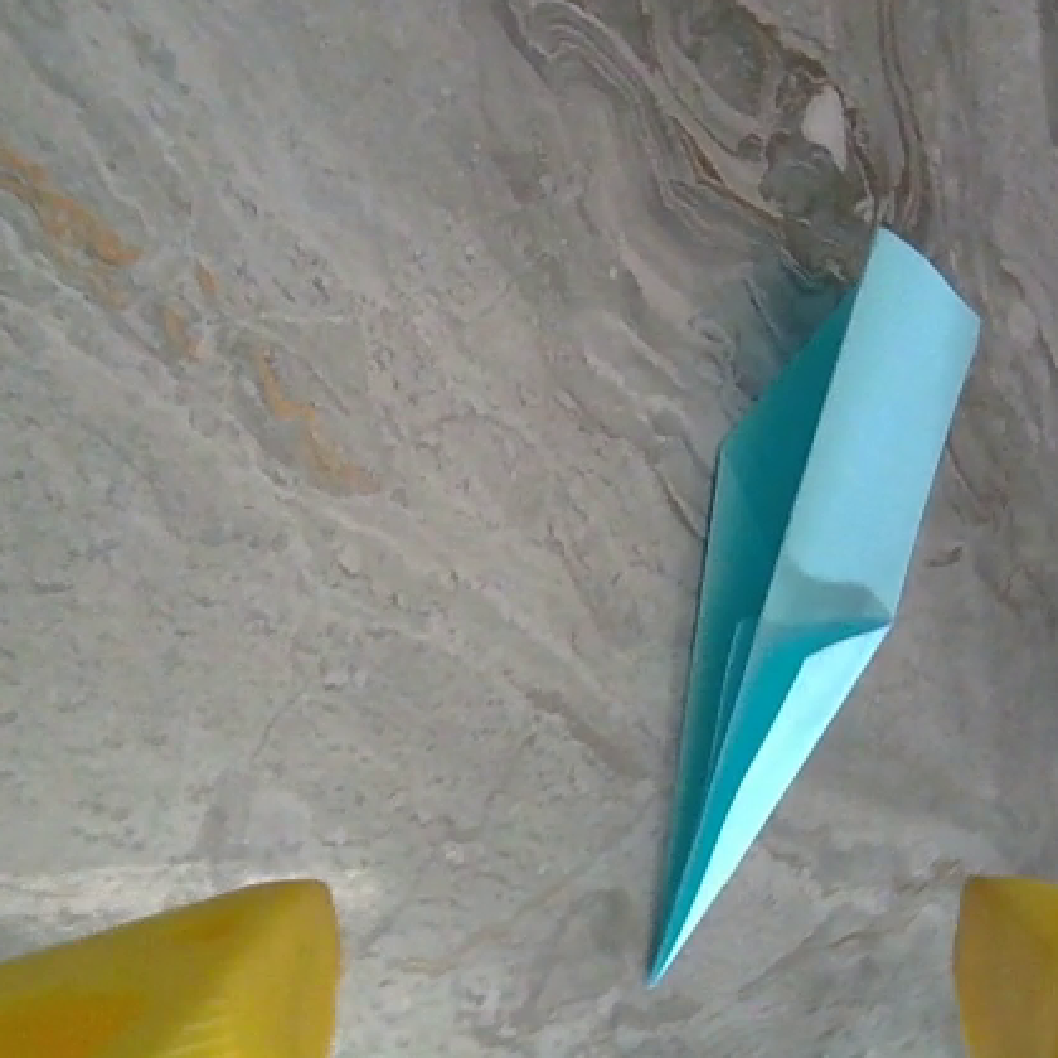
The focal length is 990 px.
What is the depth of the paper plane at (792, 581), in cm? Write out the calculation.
Real size ≈ 19.1 cm
Endpoints: (686, 944), (895, 236)
Apparent size = √((895 - 686)² + (944 - 236)²) = 738 px
Depth = focal length × real size / apparent size = 990 × 19.1 / 738 = 25.6 cm
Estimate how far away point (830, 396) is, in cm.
24.3
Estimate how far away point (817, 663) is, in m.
0.259
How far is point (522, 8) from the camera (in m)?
0.190
